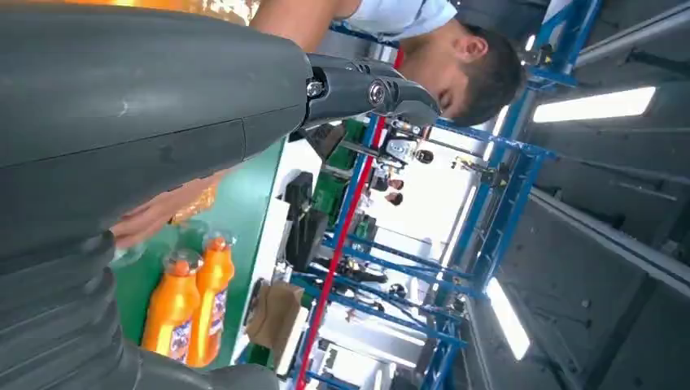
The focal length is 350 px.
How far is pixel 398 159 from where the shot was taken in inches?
151.91

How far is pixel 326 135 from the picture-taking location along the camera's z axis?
1.065 m

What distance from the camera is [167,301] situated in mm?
546

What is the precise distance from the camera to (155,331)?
1.793 feet
